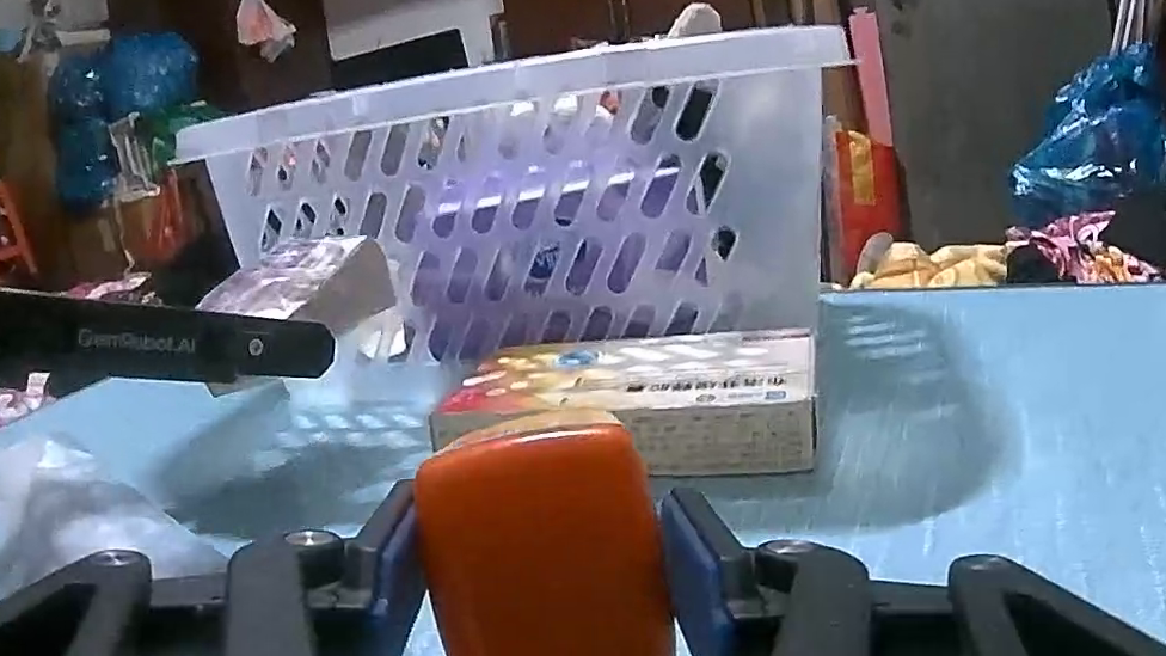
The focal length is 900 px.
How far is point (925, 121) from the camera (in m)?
2.54
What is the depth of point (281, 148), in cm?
34.4
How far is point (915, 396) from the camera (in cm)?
29.6
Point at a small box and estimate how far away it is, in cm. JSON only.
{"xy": [700, 402], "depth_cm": 26.2}
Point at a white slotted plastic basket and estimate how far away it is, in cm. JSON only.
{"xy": [614, 191], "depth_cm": 31.8}
